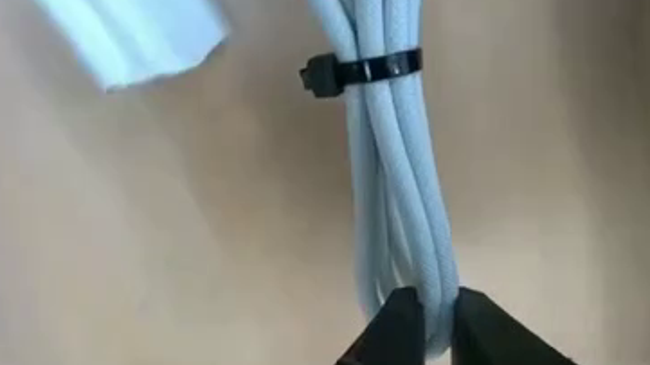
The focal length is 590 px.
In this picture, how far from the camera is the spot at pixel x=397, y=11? Roughly 92 mm.
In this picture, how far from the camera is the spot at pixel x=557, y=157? Roughly 108 mm.
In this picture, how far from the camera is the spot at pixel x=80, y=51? Roughly 97 mm.
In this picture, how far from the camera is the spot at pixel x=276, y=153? Roughly 115 mm.
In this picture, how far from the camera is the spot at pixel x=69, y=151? Roughly 120 mm.
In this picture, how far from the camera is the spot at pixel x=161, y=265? Roughly 126 mm.
